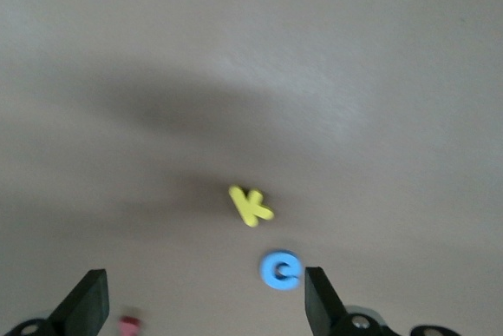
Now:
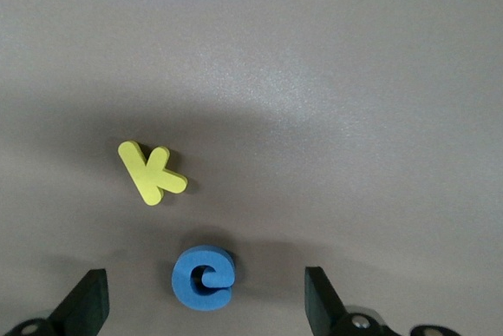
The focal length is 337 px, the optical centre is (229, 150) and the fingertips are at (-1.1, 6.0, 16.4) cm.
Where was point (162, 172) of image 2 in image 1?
[257, 206]
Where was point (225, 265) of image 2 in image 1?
[296, 263]
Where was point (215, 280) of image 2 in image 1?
[289, 272]
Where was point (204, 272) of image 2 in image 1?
[283, 266]
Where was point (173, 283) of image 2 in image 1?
[262, 272]
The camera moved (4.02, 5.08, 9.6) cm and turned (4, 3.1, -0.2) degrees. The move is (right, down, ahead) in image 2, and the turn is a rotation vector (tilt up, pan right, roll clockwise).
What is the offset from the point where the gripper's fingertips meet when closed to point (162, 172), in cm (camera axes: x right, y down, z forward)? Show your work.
Match in image 1: (257, 206)
Lens distortion: small
Corrected for the turn = (257, 206) rotated by (-4, -3.1, 0.2) degrees = (239, 230)
Disparity in x = 239 - 162 = 77 px
Pixels from centre = 239 - 229 = 10 px
Depth = (focal length · move right - pixels from centre · move ahead) / disparity = (337 · 4.02 - 10 · 9.6) / 77 = (1354.74 - 96) / 77 = 1258.74 / 77 = 16.3 cm
Right of the camera = (x - centre x) · depth / focal length = (162 - 229) · 16.3 / 337 = -3.2 cm
Down from the camera = (y - centre y) · depth / focal length = (172 - 150) · 16.3 / 337 = 1.1 cm
From the fingertips = (right, down, depth) - fingertips = (-3.2, 1.1, 16.3) - (-1.1, 6.0, 16.4) = (-2.1, -4.9, -0.1) cm
Would closing now pinch that exact spot? no
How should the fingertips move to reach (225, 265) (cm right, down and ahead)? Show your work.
Match in image 1: (296, 263)
Lens distortion: small
Corrected for the turn = (296, 263) rotated by (-4, -3.1, 0.2) degrees = (278, 289)
Disparity in x = 278 - 225 = 53 px
Pixels from centre = 278 - 229 = 49 px
Depth = (focal length · move right - pixels from centre · move ahead) / disparity = (337 · 4.02 - 49 · 9.6) / 53 = (1354.74 - 470.4) / 53 = 884.34 / 53 = 16.7 cm
Right of the camera = (x - centre x) · depth / focal length = (225 - 229) · 16.7 / 337 = -0.2 cm
Down from the camera = (y - centre y) · depth / focal length = (265 - 150) · 16.7 / 337 = 5.7 cm
From the fingertips = (right, down, depth) - fingertips = (-0.2, 5.7, 16.7) - (-1.1, 6.0, 16.4) = (0.9, -0.3, 0.3) cm
Would closing now pinch that exact spot? yes
